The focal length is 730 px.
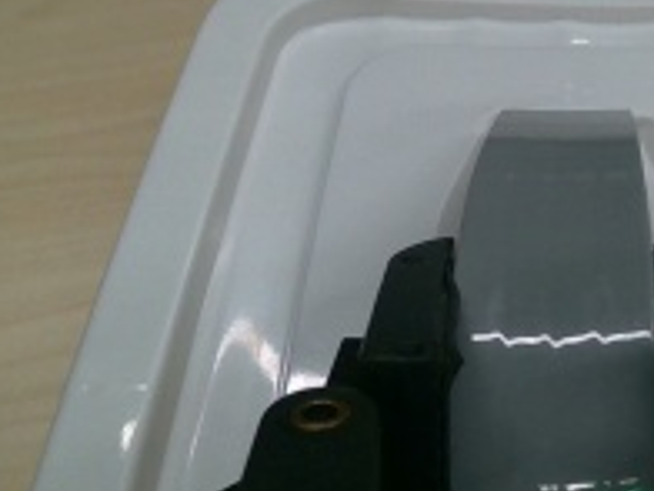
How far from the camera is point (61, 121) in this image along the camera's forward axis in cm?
24.6

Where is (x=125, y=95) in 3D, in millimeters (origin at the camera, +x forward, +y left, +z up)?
(250, 62, 48)

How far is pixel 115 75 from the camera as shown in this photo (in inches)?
10.03

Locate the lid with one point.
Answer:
(268, 68)

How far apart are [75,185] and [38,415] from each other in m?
0.070

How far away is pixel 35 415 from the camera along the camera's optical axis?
19.6 centimetres

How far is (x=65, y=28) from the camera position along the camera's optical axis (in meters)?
0.269

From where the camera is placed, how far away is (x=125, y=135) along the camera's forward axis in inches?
9.47

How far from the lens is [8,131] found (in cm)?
24.7

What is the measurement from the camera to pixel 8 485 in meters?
0.187

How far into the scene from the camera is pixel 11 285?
0.217 meters

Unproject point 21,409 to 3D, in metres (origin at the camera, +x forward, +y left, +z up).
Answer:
(0.197, 0.074, -0.041)
